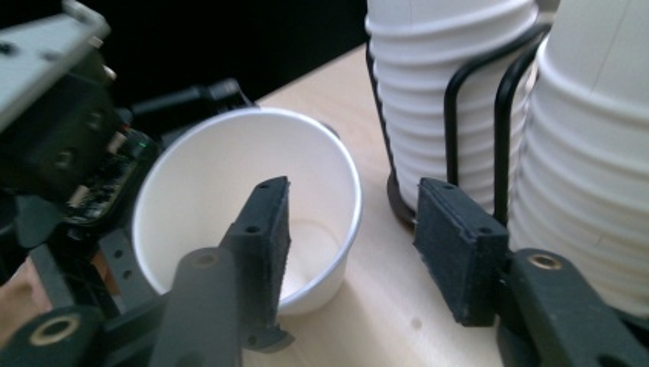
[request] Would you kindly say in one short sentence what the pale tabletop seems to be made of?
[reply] The tabletop seems to be made of wood.
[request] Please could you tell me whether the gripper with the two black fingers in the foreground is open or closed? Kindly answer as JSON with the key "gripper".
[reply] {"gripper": "open"}
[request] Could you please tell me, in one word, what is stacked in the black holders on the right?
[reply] Cups
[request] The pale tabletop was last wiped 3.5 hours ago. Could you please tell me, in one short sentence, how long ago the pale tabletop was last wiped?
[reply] The pale tabletop was last wiped 3.5 hours ago.
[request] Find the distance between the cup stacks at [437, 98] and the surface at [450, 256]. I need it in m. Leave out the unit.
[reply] 0.113
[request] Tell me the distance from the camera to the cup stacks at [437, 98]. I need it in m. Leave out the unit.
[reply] 0.173
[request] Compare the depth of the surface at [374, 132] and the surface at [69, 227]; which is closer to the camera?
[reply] surface at [69, 227]
